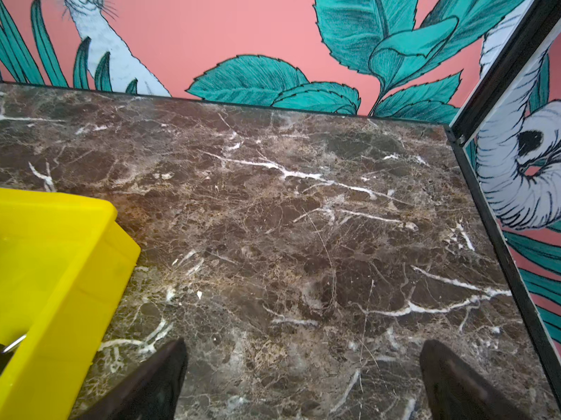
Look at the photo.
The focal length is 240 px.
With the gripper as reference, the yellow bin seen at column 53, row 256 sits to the left.
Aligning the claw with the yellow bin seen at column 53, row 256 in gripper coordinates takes 10.3 inches left and 2.3 inches down.
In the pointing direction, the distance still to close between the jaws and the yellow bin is 5.4 inches.
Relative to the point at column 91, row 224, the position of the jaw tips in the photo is lower.
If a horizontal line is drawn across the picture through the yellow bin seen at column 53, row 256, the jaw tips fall below it.
